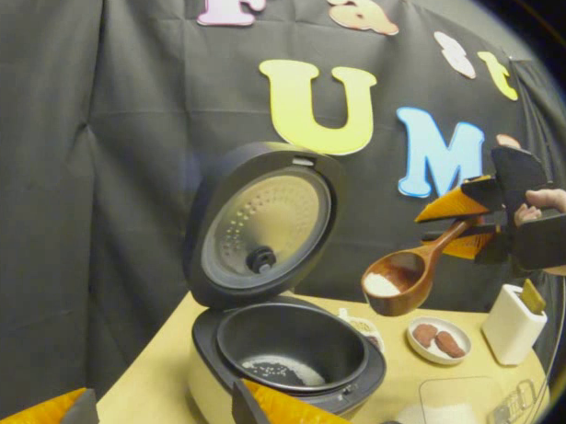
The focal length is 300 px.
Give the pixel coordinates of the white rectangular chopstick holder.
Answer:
[514,325]

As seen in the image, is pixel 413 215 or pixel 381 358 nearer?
pixel 381 358

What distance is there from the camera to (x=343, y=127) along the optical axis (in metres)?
0.857

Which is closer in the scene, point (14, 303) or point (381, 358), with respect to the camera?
point (381, 358)

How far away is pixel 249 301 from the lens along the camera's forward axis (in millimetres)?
438

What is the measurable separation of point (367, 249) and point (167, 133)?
0.727 m

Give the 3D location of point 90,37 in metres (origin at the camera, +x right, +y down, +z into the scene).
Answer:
(-0.559, -0.745, 0.704)

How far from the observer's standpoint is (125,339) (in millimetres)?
888

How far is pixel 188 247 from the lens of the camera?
0.352 meters

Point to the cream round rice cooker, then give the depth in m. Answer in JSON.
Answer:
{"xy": [282, 360], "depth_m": 0.457}

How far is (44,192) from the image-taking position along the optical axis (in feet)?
1.911

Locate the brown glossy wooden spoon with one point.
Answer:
(401,278)

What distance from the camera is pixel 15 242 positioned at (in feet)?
1.583

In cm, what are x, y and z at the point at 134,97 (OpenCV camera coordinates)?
(-42.1, -42.8, 78.3)

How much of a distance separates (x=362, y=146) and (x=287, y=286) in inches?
22.86

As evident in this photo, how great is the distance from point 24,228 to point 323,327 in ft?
2.380

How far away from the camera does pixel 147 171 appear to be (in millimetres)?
820

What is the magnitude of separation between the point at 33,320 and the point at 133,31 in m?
1.111

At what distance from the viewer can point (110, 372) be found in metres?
0.850

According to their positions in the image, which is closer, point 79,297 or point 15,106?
point 15,106
